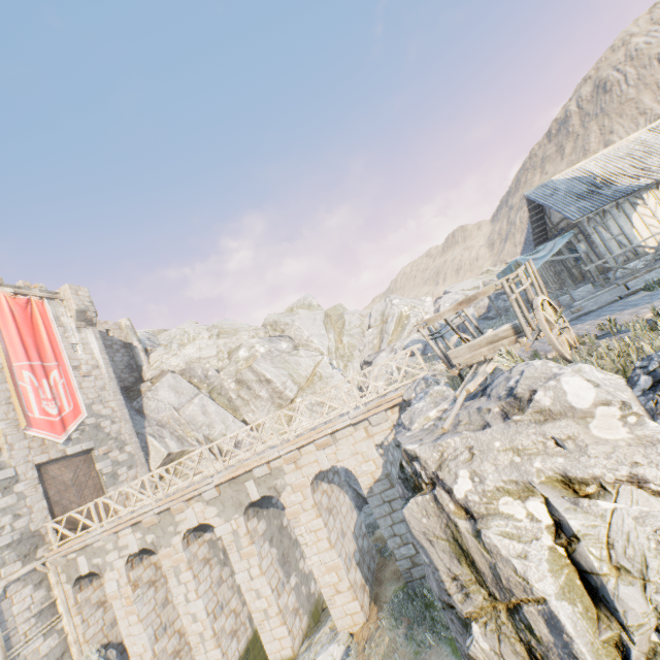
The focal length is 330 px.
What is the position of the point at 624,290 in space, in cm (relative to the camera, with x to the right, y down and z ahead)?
(1096, -148, 1229)

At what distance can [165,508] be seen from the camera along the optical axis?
13.6 m

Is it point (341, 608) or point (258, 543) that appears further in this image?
point (258, 543)

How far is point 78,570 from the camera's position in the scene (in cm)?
1435

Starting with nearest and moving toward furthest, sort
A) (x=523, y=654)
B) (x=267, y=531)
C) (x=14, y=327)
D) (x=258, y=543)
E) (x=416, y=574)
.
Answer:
(x=523, y=654)
(x=416, y=574)
(x=258, y=543)
(x=267, y=531)
(x=14, y=327)

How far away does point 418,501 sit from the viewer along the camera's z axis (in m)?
3.75

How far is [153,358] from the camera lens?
98.0ft

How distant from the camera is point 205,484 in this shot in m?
12.9

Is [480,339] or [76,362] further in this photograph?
[76,362]

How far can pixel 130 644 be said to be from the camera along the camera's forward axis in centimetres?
1359

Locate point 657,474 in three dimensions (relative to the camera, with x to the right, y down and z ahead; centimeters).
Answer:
(221, 98, 223)

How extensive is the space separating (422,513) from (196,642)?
49.5 ft

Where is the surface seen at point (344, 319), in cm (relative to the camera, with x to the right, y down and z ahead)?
(171, -124, 3769)

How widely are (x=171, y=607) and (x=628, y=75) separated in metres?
115

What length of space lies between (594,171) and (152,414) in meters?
32.6

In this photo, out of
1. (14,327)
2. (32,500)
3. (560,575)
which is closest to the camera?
(560,575)

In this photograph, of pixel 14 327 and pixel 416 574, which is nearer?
pixel 416 574

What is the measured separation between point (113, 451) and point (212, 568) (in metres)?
10.2

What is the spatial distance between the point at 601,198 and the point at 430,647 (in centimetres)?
2007

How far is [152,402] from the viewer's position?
25.9 metres

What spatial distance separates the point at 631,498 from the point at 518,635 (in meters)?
1.74

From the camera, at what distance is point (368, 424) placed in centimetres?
1188

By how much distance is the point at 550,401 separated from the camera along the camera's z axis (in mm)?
2857
